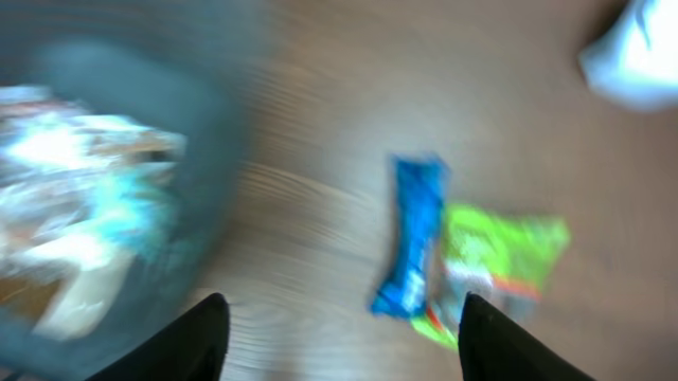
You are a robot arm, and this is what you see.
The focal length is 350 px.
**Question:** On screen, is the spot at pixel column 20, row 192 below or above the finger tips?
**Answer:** Above

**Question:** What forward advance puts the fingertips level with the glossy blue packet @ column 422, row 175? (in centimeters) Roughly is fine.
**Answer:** 29

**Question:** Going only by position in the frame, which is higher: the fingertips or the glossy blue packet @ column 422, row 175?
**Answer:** The glossy blue packet @ column 422, row 175

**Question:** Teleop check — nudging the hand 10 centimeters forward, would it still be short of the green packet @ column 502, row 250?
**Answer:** Yes

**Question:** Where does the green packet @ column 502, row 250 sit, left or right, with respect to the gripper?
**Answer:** right

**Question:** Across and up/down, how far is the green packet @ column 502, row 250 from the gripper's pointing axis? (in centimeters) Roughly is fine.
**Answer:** 18 to the right; 16 down

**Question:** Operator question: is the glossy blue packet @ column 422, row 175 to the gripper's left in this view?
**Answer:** No

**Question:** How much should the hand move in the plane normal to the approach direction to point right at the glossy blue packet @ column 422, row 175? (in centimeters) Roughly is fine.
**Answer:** 9 to the right; 8 down

